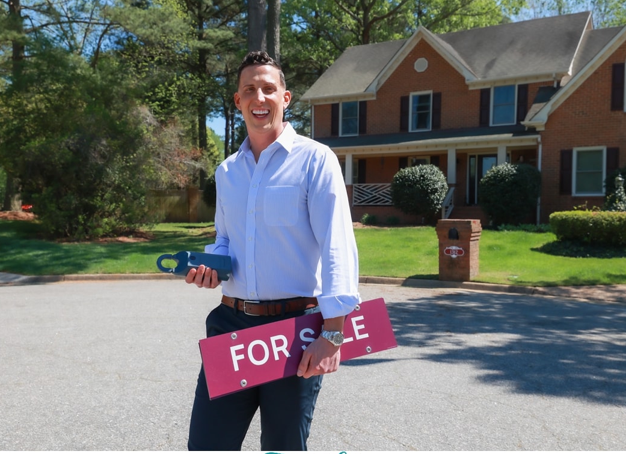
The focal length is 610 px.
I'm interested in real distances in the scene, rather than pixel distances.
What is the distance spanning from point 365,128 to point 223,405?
2563cm

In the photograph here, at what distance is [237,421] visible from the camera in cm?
253

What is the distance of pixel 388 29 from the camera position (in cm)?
3623

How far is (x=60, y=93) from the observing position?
20.5 m

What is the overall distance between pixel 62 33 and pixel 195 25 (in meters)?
11.4

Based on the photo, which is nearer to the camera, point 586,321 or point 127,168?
point 586,321

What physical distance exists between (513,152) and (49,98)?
1711 cm

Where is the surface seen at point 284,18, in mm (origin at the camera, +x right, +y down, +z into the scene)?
(-1648, -12133, 35911)

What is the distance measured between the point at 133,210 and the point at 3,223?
7885 mm

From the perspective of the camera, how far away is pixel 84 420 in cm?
431

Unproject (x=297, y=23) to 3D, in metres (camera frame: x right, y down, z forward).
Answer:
(-0.90, -12.22, 36.92)

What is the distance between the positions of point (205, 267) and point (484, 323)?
20.4ft

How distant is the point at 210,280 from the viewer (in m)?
2.56

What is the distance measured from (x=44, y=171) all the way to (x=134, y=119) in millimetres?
3951

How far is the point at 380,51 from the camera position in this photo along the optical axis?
2934cm

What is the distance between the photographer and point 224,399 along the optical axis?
2.50 m

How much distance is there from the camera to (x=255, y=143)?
2616 millimetres

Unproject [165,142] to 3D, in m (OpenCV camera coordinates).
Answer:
(-5.76, -3.29, 23.91)

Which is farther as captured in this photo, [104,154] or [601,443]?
[104,154]

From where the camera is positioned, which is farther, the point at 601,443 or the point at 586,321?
the point at 586,321

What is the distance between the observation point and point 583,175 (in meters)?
21.0

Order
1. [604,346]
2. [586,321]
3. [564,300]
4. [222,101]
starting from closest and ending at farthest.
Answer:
1. [604,346]
2. [586,321]
3. [564,300]
4. [222,101]

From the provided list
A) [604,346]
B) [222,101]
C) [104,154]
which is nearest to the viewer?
[604,346]
